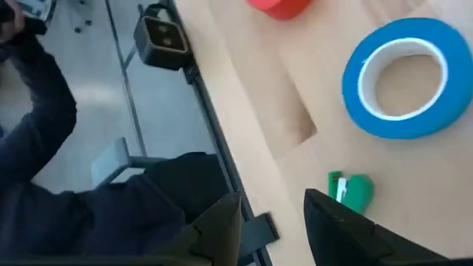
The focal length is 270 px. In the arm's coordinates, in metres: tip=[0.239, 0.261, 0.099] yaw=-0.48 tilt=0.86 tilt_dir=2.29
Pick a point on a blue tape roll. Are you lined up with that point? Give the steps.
Blue tape roll: at (414, 36)
Going straight down, the gripper lands at: (374, 174)
Gap right in the image ≈ 0.027 m
Gap up in the image ≈ 0.075 m
Image right, in the arm's axes = (cos(yaw), sin(yaw)) = (cos(-0.48), sin(-0.48)) = (0.887, -0.462)
Image up, in the arm's axes = (-sin(yaw), cos(yaw)) = (0.462, 0.887)
Move = gap right · image right + gap up · image up = 0.027 · (0.887, -0.462) + 0.075 · (0.462, 0.887) = (0.059, 0.054) m
Goal = tip + move = (0.239, 0.261) + (0.059, 0.054) = (0.298, 0.315) m
Distance to move = √(0.059² + 0.054²) = 0.080 m
Lined up (within 0.02 m)? 0.080 ≥ 0.02, so no
